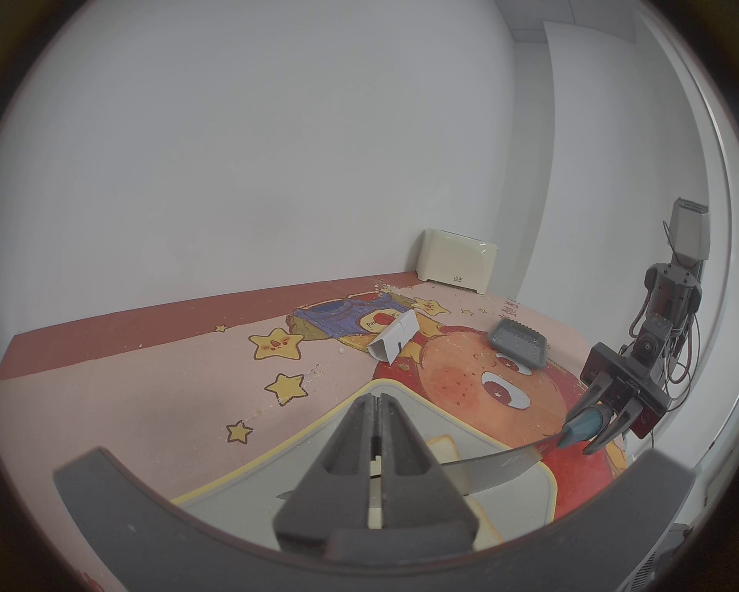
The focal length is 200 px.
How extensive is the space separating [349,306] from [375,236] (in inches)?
9.63

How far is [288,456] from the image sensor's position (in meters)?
0.110

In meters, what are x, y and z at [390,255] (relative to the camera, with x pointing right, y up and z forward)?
(0.061, 0.124, 0.589)

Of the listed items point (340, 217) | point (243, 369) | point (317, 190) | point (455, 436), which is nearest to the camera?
point (455, 436)

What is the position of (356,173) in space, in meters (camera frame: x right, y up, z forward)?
(-0.030, 0.271, 0.398)

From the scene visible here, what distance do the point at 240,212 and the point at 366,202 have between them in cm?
27.9

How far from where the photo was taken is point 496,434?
0.487 feet

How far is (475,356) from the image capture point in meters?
0.271

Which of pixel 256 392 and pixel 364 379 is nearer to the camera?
pixel 256 392

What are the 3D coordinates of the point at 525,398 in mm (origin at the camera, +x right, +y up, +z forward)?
(193, -126, 194)

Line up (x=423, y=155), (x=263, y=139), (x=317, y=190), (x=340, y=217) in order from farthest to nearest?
1. (x=423, y=155)
2. (x=340, y=217)
3. (x=317, y=190)
4. (x=263, y=139)

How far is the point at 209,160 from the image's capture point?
0.207m

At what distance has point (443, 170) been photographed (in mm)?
610

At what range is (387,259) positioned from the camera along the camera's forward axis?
0.586 m

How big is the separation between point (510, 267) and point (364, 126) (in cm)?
131.6

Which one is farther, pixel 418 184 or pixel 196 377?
pixel 418 184

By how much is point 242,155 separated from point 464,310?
527 millimetres

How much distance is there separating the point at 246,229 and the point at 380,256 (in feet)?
1.157

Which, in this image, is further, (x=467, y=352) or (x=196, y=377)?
(x=467, y=352)

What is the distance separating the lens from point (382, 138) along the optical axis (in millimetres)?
404

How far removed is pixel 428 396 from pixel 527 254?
1.387 metres

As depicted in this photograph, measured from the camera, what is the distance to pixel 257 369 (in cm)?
17.9

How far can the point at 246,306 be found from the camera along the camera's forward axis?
0.284 meters
